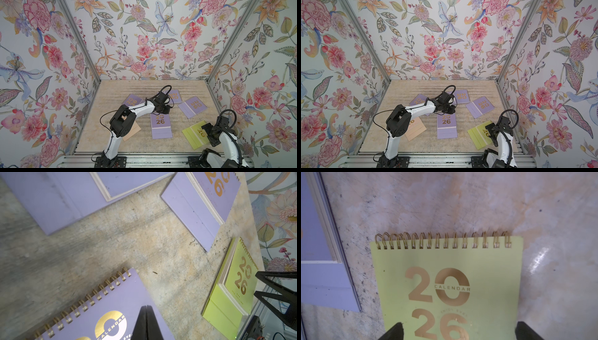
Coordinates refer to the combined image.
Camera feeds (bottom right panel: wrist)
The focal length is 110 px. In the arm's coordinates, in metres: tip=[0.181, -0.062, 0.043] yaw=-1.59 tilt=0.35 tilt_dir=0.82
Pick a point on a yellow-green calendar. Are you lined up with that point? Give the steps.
Yellow-green calendar: at (484, 274)
Going straight down, the gripper lands at: (463, 317)
Gap right in the picture ≈ 0.017 m
Gap up in the picture ≈ 0.042 m
Picture right, in the arm's axes = (cos(yaw), sin(yaw)) = (cos(-1.59), sin(-1.59)) = (-0.019, -1.000)
Picture up, in the arm's axes = (-sin(yaw), cos(yaw)) = (1.000, -0.019)
Move = gap right * picture right + gap up * picture up = 0.017 * (-0.019, -1.000) + 0.042 * (1.000, -0.019) = (0.042, -0.018) m
Target = tip + move = (0.181, -0.062) + (0.042, -0.018) = (0.223, -0.080) m
Length of the move = sqrt(0.042^2 + (-0.018)^2) = 0.046 m
Lined up (within 0.02 m)? 0.046 >= 0.02, so no
